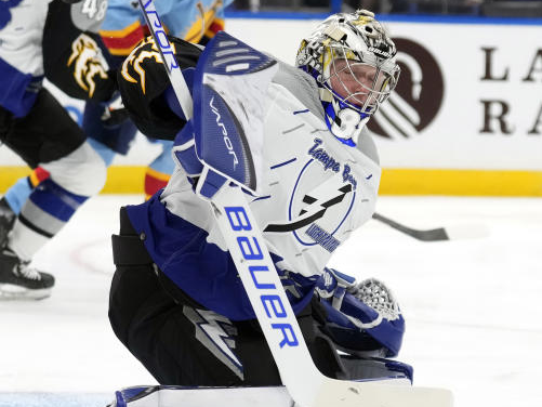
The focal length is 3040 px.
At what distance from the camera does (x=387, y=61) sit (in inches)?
193

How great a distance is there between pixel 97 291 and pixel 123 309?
391 centimetres

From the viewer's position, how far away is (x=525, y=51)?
1421cm

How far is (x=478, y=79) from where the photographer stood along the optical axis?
14.2m

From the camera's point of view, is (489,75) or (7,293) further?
(489,75)

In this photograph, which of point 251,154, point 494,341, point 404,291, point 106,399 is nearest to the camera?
point 251,154

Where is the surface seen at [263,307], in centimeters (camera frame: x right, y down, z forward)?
(-1, 17, 483)

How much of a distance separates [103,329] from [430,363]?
1017mm

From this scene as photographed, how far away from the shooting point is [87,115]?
974 cm

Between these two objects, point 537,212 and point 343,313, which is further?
point 537,212

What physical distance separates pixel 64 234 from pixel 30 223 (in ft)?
8.54

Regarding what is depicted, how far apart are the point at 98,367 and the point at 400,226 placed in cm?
204

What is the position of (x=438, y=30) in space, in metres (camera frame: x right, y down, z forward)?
(0.78, -0.80, 14.15)

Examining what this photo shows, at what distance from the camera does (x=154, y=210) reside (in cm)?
524

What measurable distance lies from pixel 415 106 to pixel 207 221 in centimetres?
909

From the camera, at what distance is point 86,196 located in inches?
346

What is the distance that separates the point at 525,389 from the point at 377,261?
3733 millimetres

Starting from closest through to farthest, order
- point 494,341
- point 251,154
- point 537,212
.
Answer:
point 251,154, point 494,341, point 537,212

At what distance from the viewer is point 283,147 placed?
4.87m

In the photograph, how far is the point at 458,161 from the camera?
46.8 feet

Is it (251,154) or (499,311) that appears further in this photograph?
(499,311)

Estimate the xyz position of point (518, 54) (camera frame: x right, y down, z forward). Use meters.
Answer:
(1.16, -0.69, 14.20)

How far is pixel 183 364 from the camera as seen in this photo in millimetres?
5130
